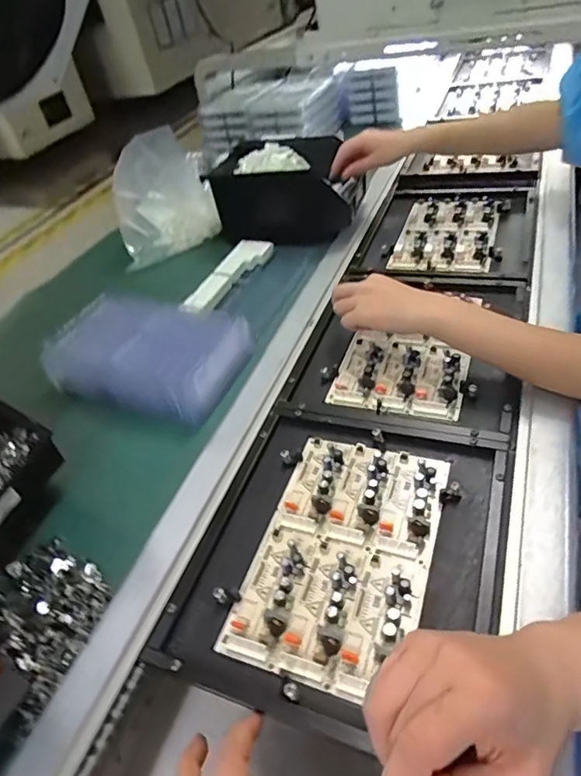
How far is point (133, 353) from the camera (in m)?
0.57
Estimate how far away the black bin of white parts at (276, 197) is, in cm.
84.0
